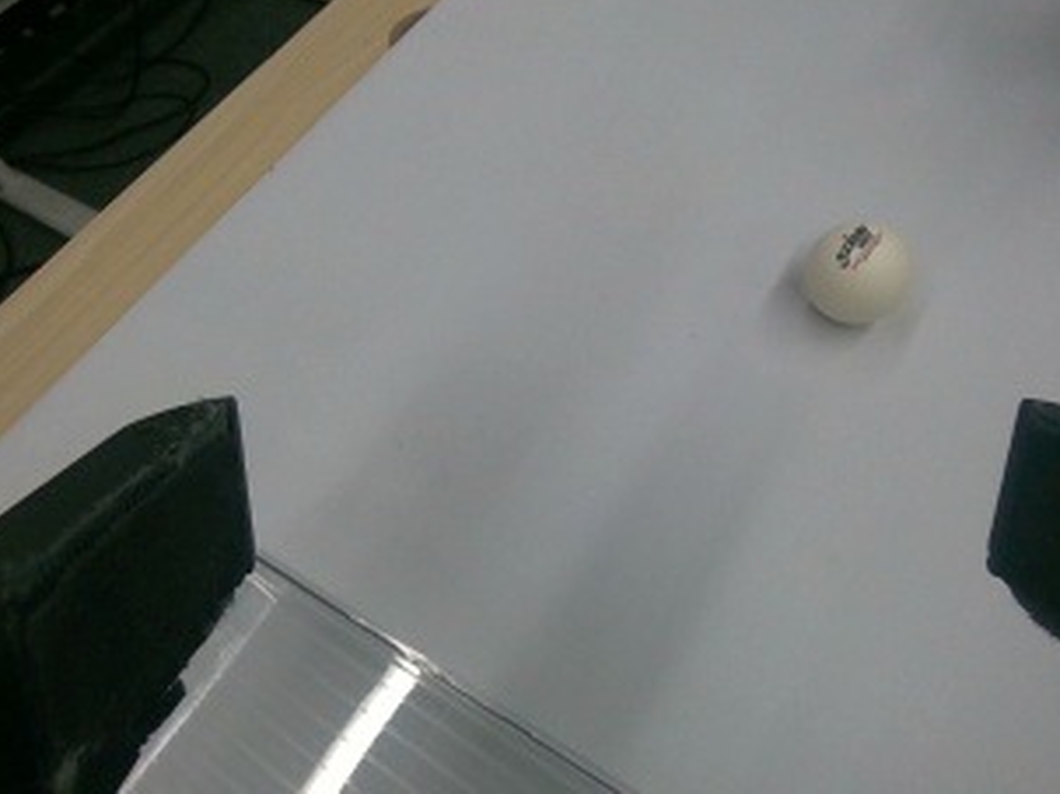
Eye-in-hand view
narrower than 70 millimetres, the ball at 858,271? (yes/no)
Yes.
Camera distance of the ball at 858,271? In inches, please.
It's about 11.2 inches away.
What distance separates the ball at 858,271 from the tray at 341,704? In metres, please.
It's about 0.245 metres.
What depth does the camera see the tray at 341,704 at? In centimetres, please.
Approximately 26.6 centimetres.
